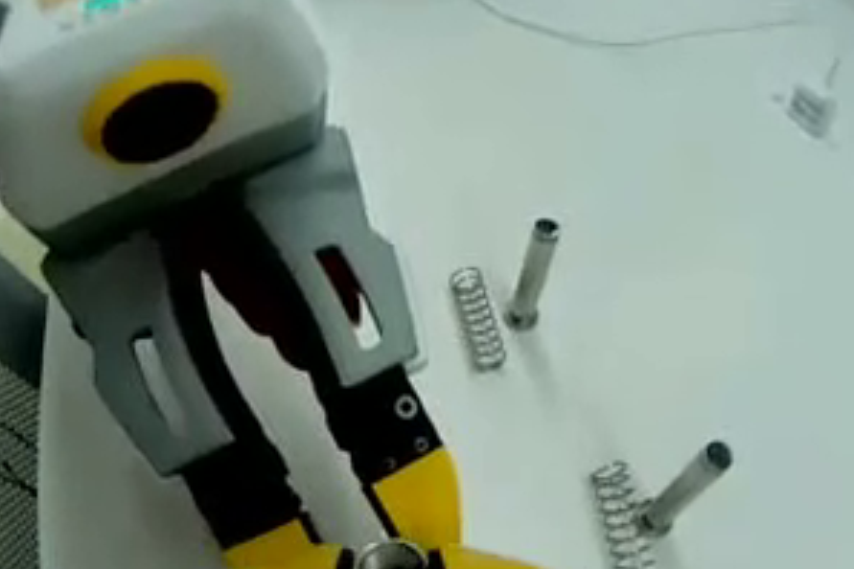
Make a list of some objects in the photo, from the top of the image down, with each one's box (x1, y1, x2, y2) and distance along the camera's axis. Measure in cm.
- silver metal rod: [506, 218, 561, 330], 27.6 cm
- metal spring: [449, 267, 506, 371], 27.1 cm
- silver metal rod: [638, 440, 733, 537], 20.4 cm

